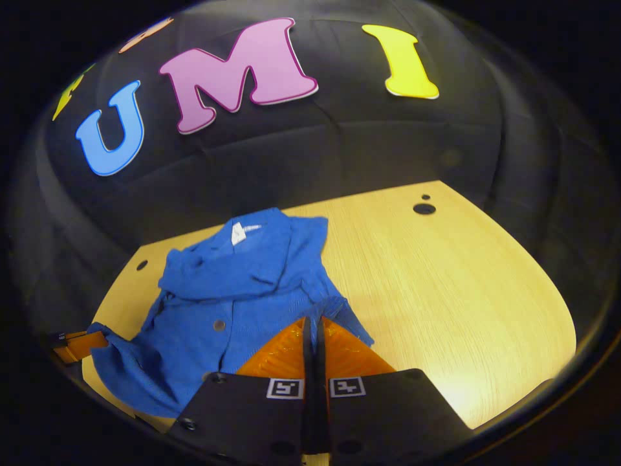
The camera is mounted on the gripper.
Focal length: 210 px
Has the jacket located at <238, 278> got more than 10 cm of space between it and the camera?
Yes
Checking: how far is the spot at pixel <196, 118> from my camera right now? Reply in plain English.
The spot at pixel <196, 118> lies at roughly 37.0 cm from the camera.
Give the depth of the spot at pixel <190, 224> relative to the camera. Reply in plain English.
By my estimate, the spot at pixel <190, 224> is 59.4 cm from the camera.
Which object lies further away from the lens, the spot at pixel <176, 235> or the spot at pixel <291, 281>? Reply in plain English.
Of the two, the spot at pixel <176, 235> and the spot at pixel <291, 281>, the farther is the spot at pixel <176, 235>.
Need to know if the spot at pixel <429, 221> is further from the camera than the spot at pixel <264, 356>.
Yes
